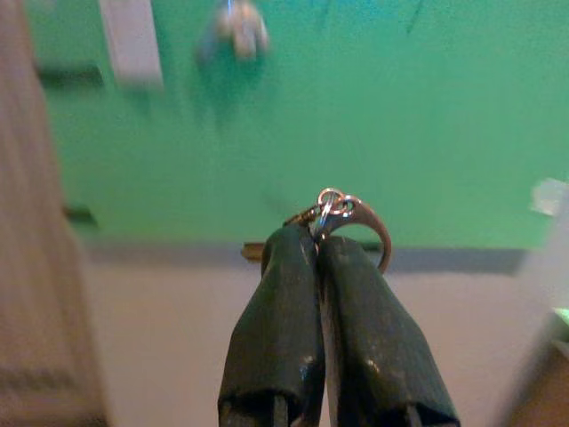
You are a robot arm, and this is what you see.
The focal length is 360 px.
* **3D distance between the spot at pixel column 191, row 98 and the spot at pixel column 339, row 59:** 16 cm
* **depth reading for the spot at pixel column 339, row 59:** 36 cm
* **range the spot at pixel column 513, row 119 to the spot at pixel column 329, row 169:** 22 cm
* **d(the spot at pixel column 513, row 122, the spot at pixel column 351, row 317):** 45 cm
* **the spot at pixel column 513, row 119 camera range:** 41 cm
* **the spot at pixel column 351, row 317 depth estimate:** 6 cm
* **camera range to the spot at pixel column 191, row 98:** 37 cm
